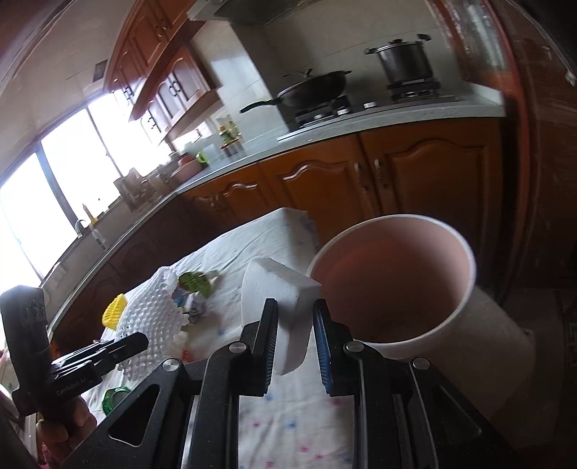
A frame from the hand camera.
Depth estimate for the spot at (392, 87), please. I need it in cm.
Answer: 60.1 centimeters.
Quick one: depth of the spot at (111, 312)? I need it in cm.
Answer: 41.0 centimeters.
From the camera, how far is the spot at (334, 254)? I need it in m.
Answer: 0.310 meters.
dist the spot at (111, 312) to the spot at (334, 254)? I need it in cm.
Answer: 55.4 centimeters.
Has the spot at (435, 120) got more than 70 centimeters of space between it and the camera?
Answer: No.
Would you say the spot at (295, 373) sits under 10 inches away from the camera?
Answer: Yes.
